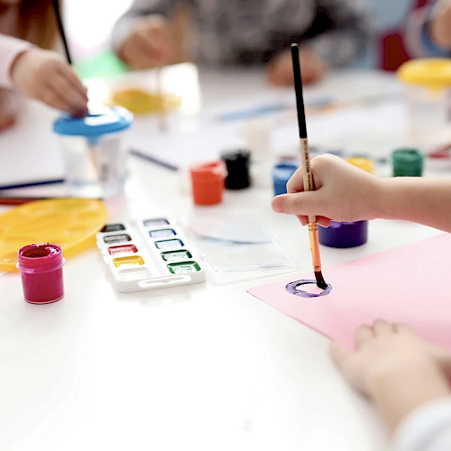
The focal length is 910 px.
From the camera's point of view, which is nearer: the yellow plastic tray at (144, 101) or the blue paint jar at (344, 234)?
blue paint jar
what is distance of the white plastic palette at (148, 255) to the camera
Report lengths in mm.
708
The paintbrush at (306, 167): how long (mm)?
173
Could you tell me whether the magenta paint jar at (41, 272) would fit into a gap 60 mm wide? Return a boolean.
true
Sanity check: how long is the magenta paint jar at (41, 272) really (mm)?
42
